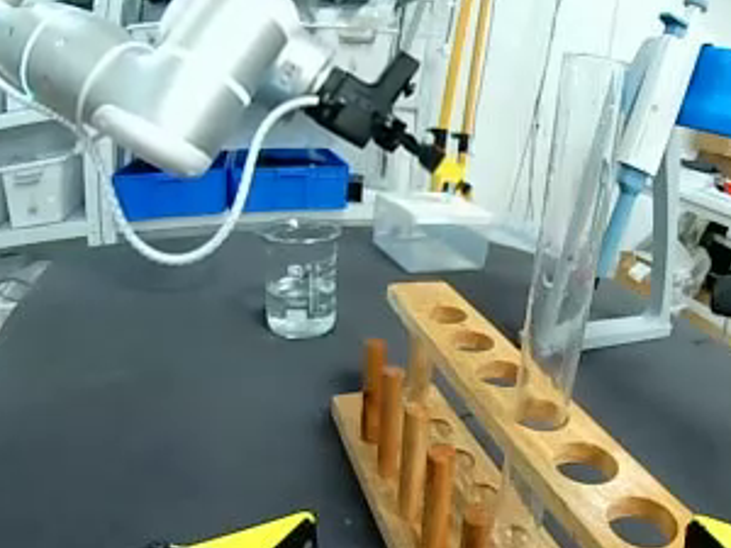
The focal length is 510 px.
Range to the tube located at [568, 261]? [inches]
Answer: Roughly 5.8 in from the viewpoint.
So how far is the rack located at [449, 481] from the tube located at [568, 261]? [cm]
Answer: That's roughly 8.7 cm.
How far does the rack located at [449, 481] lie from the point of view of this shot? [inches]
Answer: Around 6.7 in.
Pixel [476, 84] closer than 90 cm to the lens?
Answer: No
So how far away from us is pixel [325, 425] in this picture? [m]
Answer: Approximately 0.308 m.
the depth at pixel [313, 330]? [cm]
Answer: Its depth is about 41.7 cm.
